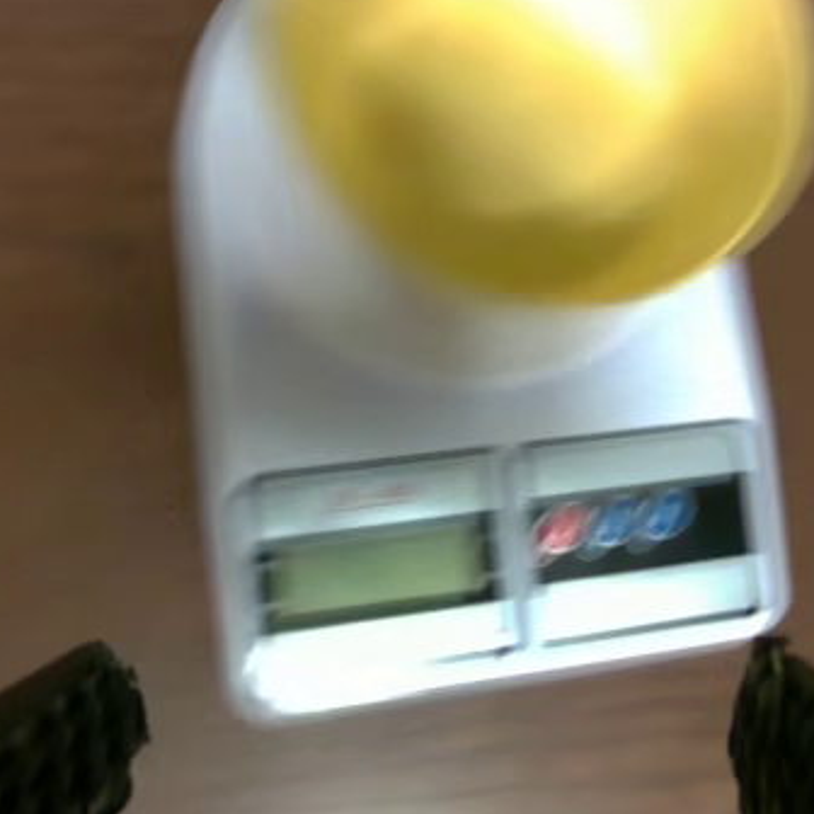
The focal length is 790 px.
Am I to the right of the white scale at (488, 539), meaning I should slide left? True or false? false
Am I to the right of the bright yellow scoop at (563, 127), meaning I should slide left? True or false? false
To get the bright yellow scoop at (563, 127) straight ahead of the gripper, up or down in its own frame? up
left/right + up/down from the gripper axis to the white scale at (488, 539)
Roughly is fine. 1 cm to the right, then 5 cm down
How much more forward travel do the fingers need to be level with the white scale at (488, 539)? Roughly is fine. roughly 10 cm
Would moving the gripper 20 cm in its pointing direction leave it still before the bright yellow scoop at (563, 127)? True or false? false
